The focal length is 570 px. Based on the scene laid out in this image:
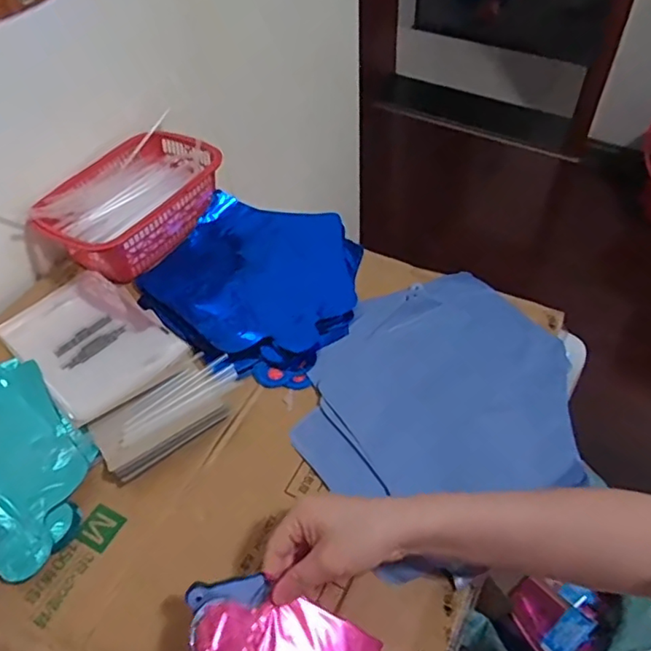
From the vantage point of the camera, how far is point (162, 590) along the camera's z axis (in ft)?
1.480

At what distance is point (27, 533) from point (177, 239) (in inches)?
14.23

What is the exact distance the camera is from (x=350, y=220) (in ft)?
5.013

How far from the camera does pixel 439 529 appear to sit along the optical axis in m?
0.393

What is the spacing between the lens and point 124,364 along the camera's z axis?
58.1 cm

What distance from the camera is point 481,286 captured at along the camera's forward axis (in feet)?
2.103

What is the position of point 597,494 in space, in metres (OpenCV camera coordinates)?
(0.198, 0.123, 0.413)

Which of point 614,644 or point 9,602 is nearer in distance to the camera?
point 9,602

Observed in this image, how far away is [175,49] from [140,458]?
562 millimetres

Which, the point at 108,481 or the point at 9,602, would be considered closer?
the point at 9,602

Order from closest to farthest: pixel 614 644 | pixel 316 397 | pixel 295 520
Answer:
pixel 295 520 < pixel 316 397 < pixel 614 644

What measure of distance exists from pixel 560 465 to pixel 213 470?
310 mm

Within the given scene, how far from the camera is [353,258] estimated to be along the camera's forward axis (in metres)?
0.671

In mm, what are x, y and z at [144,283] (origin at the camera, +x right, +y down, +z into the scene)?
(-208, -48, 662)

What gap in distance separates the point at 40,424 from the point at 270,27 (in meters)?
1.046

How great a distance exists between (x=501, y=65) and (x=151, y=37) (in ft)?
7.564

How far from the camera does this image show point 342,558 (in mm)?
389

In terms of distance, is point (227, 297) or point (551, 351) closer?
point (551, 351)

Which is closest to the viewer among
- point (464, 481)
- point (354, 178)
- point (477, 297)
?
point (464, 481)

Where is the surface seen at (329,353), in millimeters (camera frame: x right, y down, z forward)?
(5, 28, 583)

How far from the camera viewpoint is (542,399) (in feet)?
1.793

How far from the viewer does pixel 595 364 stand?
173.6 centimetres

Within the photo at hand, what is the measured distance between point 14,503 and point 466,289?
487 millimetres
